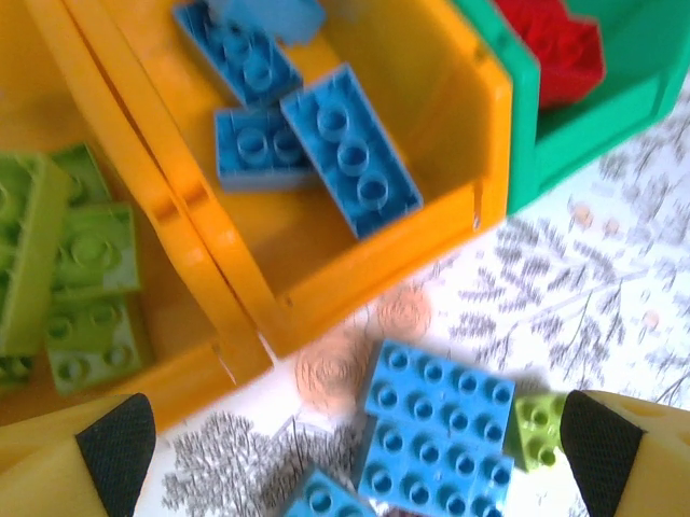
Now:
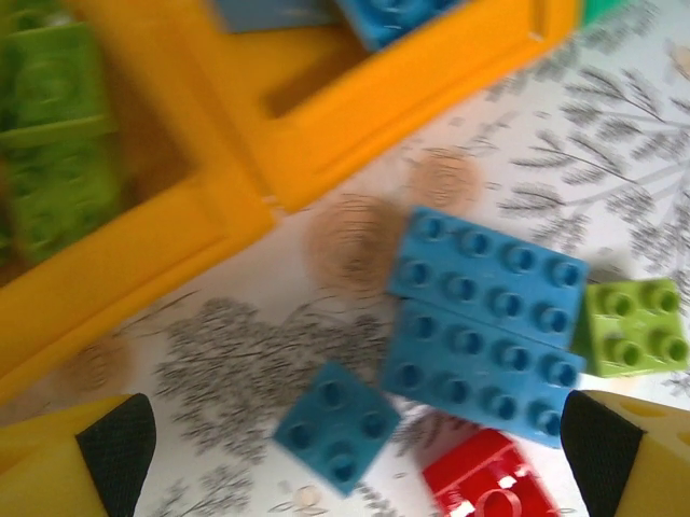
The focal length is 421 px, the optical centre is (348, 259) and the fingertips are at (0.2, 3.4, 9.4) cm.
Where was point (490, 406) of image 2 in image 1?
[445, 505]
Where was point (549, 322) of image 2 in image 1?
[487, 433]
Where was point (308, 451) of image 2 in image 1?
out of view
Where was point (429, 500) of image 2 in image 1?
out of view
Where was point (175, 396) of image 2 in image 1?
[181, 505]
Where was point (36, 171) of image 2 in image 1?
[69, 317]
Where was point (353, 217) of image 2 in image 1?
[334, 343]
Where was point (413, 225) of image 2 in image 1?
[385, 357]
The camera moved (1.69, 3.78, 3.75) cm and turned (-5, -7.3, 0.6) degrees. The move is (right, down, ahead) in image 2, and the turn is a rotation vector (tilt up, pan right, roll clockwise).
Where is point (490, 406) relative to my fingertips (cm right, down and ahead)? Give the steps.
Same point in image 1: (445, 505)
Lens distortion: small
With the camera's turn undone = (445, 505) rotated by (5, 7.3, -0.6) degrees = (500, 465)
Disparity in y = 465 − 406 = 59 px
Pixels from centre = 465 − 259 = 206 px
Depth = (focal length × move down − pixels from centre × move ahead) / disparity = (421 × 3.78 − 206 × 3.75) / 59 = (1591.38 − 772.5) / 59 = 818.88 / 59 = 13.9 cm
Right of the camera = (x − centre x) × depth / focal length = (490 − 348) × 13.9 / 421 = 4.7 cm
Down from the camera = (y − centre y) × depth / focal length = (406 − 259) × 13.9 / 421 = 4.9 cm
From the fingertips = (right, down, depth) − fingertips = (4.7, 4.9, 13.9) − (0.2, 3.4, 9.4) = (4.5, 1.5, 4.5) cm
Between the fingers? no
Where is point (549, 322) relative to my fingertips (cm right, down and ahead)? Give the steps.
Same point in image 1: (487, 433)
Lens distortion: small
With the camera's turn undone = (487, 433) rotated by (5, 7.3, -0.6) degrees = (545, 397)
Disparity in y = 397 − 322 = 75 px
Pixels from centre = 397 − 259 = 138 px
Depth = (focal length × move down − pixels from centre × move ahead) / disparity = (421 × 3.78 − 138 × 3.75) / 75 = (1591.38 − 517.5) / 75 = 1073.88 / 75 = 14.3 cm
Right of the camera = (x − centre x) × depth / focal length = (549 − 348) × 14.3 / 421 = 6.8 cm
Down from the camera = (y − centre y) × depth / focal length = (322 − 259) × 14.3 / 421 = 2.1 cm
From the fingertips = (right, down, depth) − fingertips = (6.8, 2.1, 14.3) − (0.2, 3.4, 9.4) = (6.6, -1.3, 4.9) cm
Between the fingers? no
